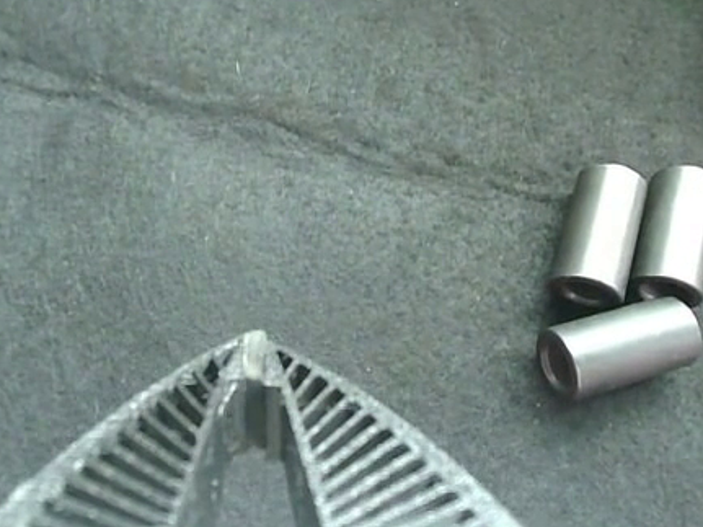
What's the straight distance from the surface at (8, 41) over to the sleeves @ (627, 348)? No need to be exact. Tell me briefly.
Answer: roughly 7 inches
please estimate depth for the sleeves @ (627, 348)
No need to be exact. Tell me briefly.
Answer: 7 inches from the camera.
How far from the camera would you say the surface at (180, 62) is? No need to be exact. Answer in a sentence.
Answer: The depth is 8 inches.
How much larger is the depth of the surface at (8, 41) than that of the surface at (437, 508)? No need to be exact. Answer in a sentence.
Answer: It's 4 inches deeper.
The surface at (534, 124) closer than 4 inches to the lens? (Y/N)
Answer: N.
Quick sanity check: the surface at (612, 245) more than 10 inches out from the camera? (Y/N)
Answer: N.
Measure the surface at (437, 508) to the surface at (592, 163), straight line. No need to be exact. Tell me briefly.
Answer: ~6 inches
